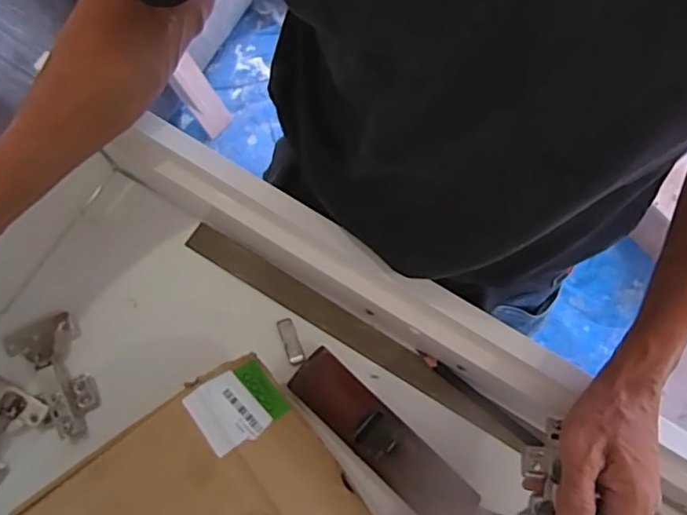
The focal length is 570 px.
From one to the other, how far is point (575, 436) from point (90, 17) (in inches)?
17.26

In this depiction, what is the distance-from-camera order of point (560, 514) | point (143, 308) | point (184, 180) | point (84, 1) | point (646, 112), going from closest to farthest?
point (646, 112) → point (560, 514) → point (84, 1) → point (184, 180) → point (143, 308)

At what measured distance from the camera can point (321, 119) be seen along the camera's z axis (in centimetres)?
38.6

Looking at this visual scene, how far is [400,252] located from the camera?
401mm

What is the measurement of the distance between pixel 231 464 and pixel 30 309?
11.08 inches

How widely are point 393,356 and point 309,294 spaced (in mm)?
102

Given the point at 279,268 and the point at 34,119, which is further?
the point at 279,268

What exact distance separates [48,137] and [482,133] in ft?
1.07

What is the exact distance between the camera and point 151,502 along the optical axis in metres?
0.41

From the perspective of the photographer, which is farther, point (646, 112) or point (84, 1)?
point (84, 1)

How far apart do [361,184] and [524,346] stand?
17.5 centimetres

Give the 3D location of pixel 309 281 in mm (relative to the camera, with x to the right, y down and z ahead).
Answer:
(-32, 23, 545)

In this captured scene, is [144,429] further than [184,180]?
No

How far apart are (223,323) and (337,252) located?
0.532ft

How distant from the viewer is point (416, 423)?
533 mm

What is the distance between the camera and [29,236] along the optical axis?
549mm

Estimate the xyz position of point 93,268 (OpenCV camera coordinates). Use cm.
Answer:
(-24.4, 1.0, 55.9)

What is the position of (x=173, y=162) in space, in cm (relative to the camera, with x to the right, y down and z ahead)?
(-14.8, -8.2, 49.7)

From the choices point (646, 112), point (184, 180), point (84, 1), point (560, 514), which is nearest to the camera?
point (646, 112)

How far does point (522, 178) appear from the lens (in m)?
0.28

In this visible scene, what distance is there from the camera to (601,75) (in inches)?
8.23

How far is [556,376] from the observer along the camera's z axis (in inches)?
16.45

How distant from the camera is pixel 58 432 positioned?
516mm
